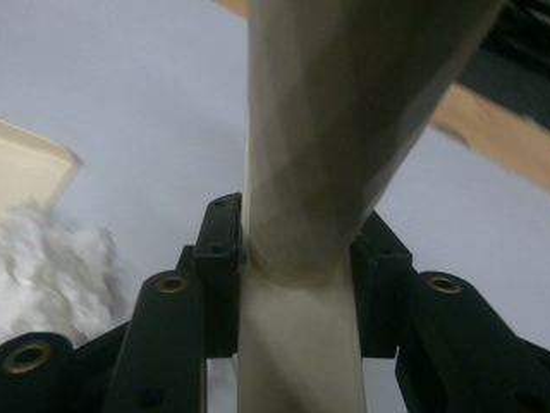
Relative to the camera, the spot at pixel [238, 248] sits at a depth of 8.6 cm.
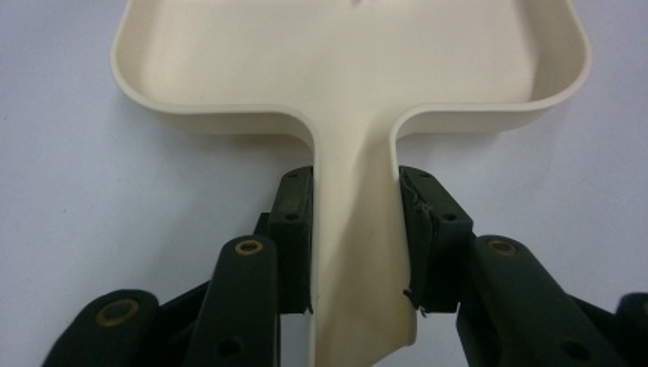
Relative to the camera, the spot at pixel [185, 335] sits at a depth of 6.5 cm.
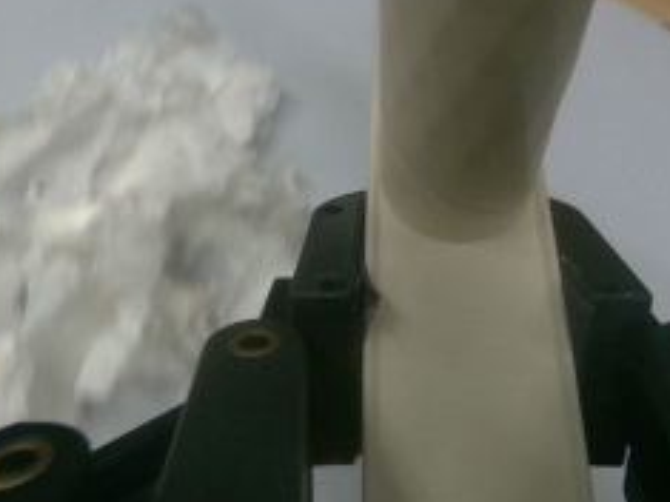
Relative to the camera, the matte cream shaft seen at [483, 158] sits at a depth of 7.4 cm.
